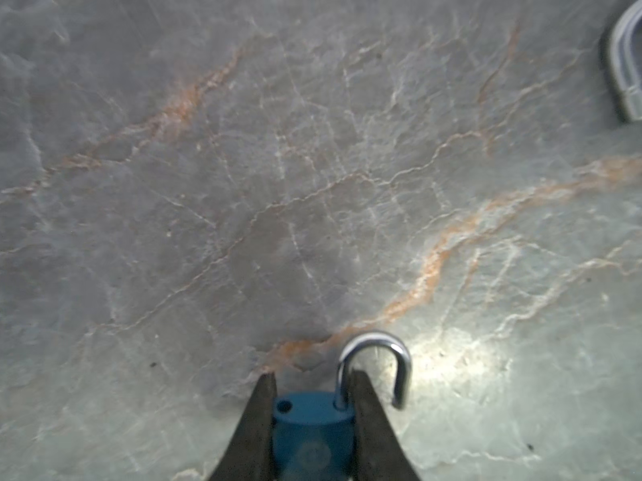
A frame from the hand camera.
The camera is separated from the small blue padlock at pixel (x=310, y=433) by 6.8 centimeters.
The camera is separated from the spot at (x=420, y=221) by 10.6 centimeters.
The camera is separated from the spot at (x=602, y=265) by 10.9 centimeters.
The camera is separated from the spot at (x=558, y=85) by 10.3 centimeters.
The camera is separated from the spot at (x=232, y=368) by 11.0 centimeters.
